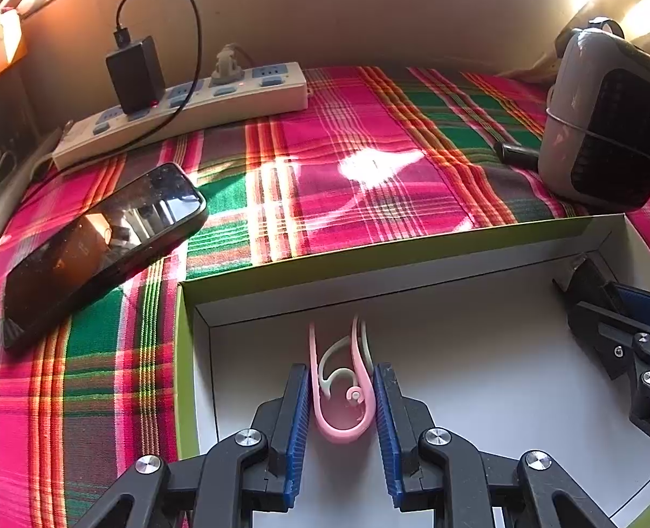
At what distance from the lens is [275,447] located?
70 mm

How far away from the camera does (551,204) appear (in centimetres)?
19.3

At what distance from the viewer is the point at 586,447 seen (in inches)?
3.83

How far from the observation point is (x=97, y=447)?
4.20 inches

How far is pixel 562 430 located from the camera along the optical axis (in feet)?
0.342

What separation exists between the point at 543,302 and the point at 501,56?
1.364 feet

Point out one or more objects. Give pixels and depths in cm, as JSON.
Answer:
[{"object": "black phone", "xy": [98, 246], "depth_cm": 16.6}, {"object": "white power strip", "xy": [190, 106], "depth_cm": 24.5}, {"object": "pink clip", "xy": [341, 411], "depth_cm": 10.8}]

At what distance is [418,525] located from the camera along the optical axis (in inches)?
3.49

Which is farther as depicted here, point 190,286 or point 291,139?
point 291,139

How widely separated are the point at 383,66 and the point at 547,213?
27.9 cm

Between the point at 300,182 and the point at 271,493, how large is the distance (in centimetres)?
17.4

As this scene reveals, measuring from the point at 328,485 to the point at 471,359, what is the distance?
0.079 m

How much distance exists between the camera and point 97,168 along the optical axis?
0.801ft

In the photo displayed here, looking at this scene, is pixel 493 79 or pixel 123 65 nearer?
pixel 123 65

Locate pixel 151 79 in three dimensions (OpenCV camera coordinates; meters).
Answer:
(-0.154, -0.166, 0.232)

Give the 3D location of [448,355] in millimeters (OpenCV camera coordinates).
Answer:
(52, 38, 130)

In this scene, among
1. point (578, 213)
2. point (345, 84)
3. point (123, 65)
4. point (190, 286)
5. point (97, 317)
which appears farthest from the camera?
point (345, 84)

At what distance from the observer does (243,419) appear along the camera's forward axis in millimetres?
116
